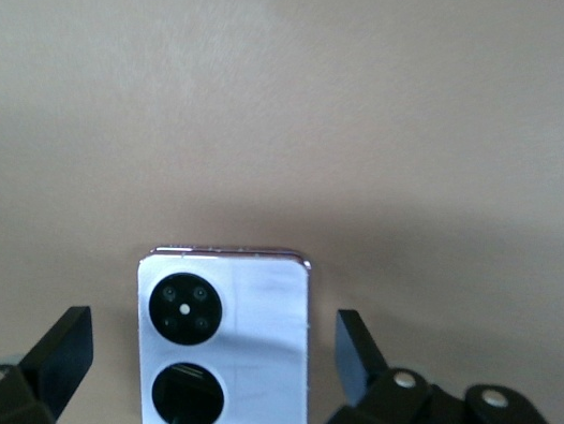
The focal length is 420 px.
* **end effector aim correction toward the small lilac phone at (224, 338):** Right by 0.2 cm, then down by 1.4 cm.
* **forward reach from fingertips to the small lilac phone at (224, 338):** 1.0 cm.
